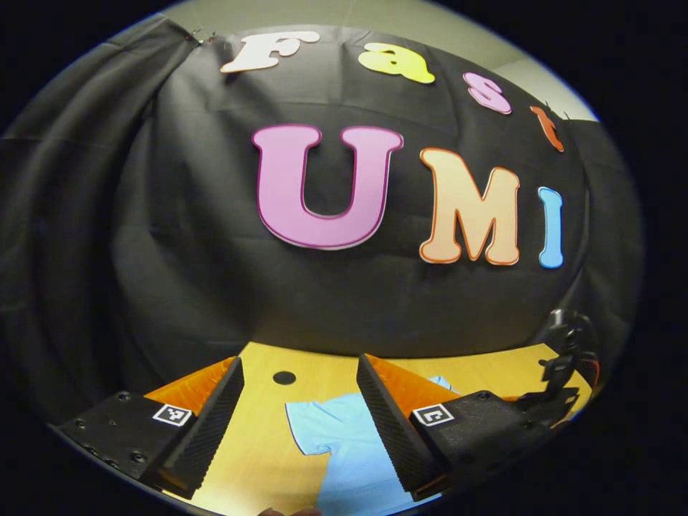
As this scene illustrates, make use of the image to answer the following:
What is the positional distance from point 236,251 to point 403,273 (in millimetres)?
366

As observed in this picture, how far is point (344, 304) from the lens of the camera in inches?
19.88

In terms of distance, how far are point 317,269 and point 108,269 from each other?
57.7 centimetres

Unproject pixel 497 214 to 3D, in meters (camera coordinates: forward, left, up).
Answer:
(0.458, -0.380, 0.118)

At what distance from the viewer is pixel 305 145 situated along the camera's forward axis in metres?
0.416

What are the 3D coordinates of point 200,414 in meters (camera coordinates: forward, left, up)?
(0.060, 0.056, -0.076)

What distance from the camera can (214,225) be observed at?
438mm

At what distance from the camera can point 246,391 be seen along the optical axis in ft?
1.153

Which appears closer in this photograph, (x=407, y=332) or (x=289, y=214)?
(x=289, y=214)

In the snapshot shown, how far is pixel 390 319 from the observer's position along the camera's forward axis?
0.519 m

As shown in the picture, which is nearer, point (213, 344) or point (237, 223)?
point (237, 223)

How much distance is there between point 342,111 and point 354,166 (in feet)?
0.529

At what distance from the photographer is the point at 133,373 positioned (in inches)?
16.09

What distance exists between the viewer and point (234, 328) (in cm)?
51.5

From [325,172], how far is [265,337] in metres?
0.480

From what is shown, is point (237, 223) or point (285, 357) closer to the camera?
point (237, 223)

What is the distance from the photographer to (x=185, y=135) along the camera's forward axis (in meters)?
0.373

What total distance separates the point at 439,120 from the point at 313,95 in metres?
0.310

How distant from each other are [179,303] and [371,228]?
19.78 inches

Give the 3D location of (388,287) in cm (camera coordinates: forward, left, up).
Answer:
(49.2, -9.8, -7.1)

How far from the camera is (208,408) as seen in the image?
0.066 meters
